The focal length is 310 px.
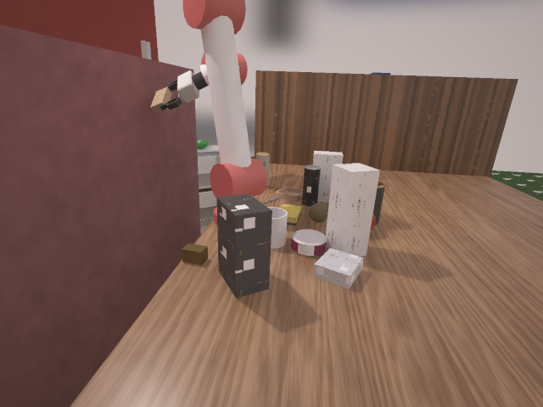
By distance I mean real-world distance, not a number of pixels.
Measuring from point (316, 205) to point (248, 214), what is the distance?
409 mm

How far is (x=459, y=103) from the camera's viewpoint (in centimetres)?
145.4

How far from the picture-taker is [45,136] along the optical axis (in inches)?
27.30

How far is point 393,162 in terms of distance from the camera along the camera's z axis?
5.179 feet

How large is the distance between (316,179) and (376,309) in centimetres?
52.6

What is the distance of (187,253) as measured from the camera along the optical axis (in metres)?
0.656

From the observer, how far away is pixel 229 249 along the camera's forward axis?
0.552 metres

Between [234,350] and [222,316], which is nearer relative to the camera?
[234,350]

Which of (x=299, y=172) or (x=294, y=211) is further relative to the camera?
(x=299, y=172)

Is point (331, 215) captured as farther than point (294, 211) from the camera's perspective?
No

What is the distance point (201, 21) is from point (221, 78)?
134mm

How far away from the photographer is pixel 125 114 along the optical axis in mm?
998

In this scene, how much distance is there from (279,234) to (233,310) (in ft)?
0.822

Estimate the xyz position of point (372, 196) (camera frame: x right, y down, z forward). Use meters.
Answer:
(0.221, -0.016, 0.670)

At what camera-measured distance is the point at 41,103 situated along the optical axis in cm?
67.6

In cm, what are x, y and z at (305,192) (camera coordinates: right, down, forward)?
(11.1, -3.8, 101.4)

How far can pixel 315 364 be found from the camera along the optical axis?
0.425m

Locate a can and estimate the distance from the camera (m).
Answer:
(309, 242), 0.698 m

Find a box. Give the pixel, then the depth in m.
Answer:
(160, 99), 1.062 m
